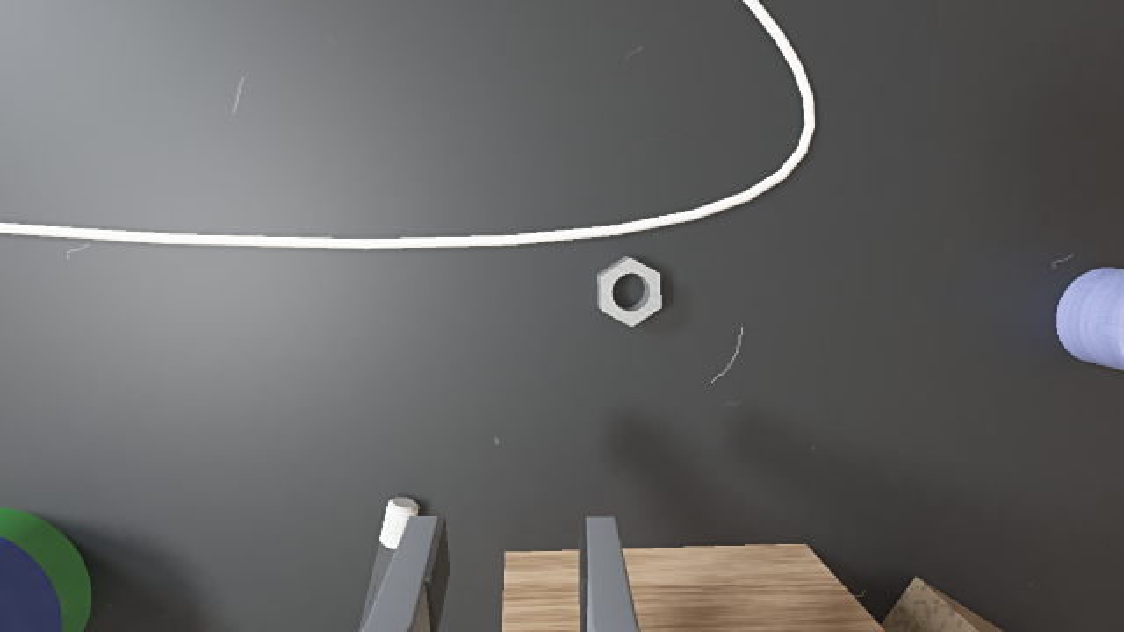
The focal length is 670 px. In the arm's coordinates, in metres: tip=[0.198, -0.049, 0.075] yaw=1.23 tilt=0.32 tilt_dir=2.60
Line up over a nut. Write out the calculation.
Nut: at (645, 302)
Spot straight below the gripper: (515, 424)
Offset right in the image: about 0.042 m
Offset up in the image: about 0.043 m
Image right, in the arm's axes = (cos(yaw), sin(yaw)) = (cos(1.23), sin(1.23)) = (0.334, 0.942)
Image up, in the arm's axes = (-sin(yaw), cos(yaw)) = (-0.942, 0.334)
Move = offset right * image right + offset up * image up = 0.042 * (0.334, 0.942) + 0.043 * (-0.942, 0.334) = (-0.026, 0.054) m
Target = tip + move = (0.198, -0.049) + (-0.026, 0.054) = (0.172, 0.005) m
Length of the move = sqrt((-0.026)^2 + 0.054^2) = 0.060 m
Lined up already (within 0.02 m)? 0.060 >= 0.02, so no
